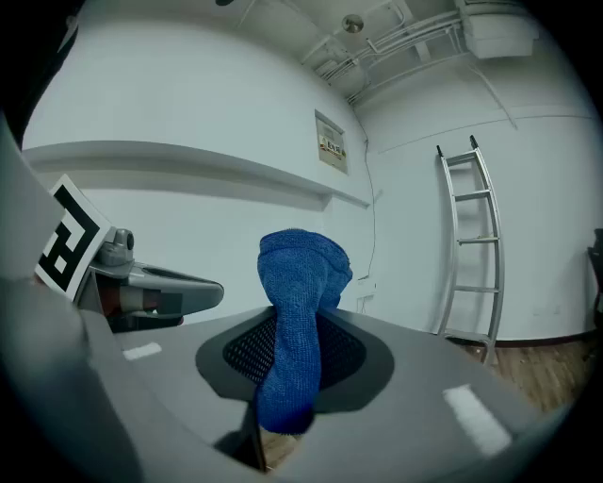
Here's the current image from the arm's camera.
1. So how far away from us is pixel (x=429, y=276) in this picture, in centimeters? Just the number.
112.8
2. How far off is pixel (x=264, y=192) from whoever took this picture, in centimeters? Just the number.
90.2
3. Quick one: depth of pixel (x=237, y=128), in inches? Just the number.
24.8
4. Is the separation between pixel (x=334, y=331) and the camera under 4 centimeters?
No
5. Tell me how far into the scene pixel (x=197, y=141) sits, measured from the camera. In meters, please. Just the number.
0.508
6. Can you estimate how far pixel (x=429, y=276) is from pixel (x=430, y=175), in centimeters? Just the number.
101.3
